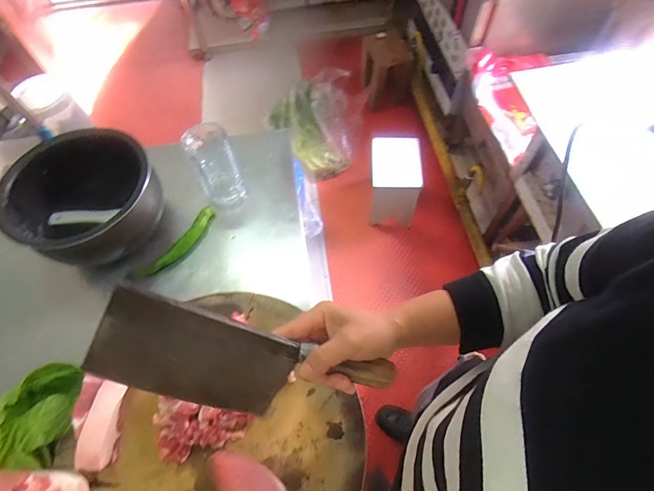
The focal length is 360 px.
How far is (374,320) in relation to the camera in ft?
1.134

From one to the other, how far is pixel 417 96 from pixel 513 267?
5.353 feet

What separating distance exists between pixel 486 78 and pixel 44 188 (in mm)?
1385

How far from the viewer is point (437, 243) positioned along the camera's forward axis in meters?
1.581

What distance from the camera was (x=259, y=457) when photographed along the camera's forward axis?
1.513 feet

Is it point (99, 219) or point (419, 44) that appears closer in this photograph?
point (99, 219)

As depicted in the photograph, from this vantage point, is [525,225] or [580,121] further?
[525,225]

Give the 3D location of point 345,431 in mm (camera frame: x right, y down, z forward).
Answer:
(24, 234, 458)

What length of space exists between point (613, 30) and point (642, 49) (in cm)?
36.5

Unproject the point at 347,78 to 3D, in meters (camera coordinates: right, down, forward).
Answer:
(0.108, -0.867, 1.889)

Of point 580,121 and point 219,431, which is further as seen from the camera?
point 580,121

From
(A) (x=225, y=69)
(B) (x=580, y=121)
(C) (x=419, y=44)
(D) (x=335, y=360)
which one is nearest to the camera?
(D) (x=335, y=360)

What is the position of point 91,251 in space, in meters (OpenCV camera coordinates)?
(-0.376, 0.010, 0.580)

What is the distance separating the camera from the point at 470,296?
1.189 ft

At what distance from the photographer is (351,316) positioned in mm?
346

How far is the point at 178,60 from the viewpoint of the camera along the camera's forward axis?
2.040 meters

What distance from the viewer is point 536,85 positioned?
3.027ft

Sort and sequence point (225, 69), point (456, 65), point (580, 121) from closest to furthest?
point (580, 121), point (456, 65), point (225, 69)

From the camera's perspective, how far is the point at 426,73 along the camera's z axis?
168.9cm

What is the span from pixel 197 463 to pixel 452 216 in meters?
1.396

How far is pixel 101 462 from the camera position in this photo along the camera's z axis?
1.398 feet

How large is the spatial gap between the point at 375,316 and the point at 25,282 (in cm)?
68.5
